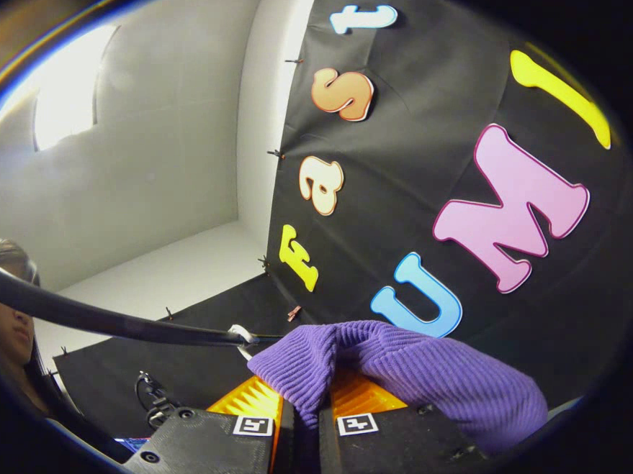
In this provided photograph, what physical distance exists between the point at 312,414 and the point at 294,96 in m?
1.021

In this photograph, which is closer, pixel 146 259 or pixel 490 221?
pixel 490 221

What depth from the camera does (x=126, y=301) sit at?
158.6cm

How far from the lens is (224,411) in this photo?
6.2 centimetres

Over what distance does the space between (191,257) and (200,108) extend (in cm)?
168.0

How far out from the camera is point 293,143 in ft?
2.880

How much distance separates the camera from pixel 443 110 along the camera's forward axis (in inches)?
15.42

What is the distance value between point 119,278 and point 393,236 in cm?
257.3

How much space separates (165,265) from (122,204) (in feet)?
2.786

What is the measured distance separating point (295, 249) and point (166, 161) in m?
1.613

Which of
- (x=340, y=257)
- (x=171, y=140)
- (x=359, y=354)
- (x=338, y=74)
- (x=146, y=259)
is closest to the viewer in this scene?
(x=359, y=354)

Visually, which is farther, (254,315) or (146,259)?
(146,259)

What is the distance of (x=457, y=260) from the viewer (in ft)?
1.560

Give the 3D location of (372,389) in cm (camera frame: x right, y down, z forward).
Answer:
(2.7, 7.6, 8.0)

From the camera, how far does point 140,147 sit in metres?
1.384

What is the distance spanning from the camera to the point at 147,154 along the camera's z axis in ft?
4.845

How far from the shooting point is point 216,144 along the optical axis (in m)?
1.911

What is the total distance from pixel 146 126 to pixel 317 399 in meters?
2.180

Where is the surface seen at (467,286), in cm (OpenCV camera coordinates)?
(36.8, 12.9, 46.1)

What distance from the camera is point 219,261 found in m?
2.141

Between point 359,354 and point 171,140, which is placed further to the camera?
point 171,140

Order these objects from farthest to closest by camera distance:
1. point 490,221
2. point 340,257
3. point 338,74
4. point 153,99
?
point 153,99 > point 340,257 > point 338,74 > point 490,221

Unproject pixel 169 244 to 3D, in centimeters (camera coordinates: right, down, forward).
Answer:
(-162.7, 7.3, 220.3)
